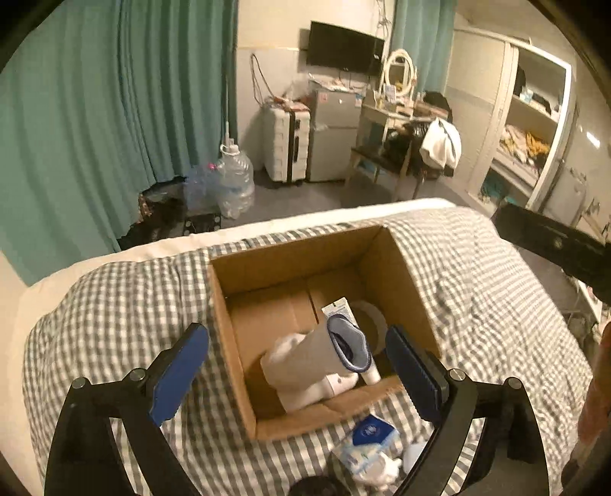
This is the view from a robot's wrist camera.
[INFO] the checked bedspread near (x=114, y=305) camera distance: 0.27 m
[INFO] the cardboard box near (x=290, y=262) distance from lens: 0.29 m
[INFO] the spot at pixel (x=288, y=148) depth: 1.59 m
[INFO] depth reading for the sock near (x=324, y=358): 0.20 m
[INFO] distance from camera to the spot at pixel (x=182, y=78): 1.21 m
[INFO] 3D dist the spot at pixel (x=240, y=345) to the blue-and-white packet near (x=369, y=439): 0.20 m
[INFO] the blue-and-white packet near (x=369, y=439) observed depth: 0.21 m
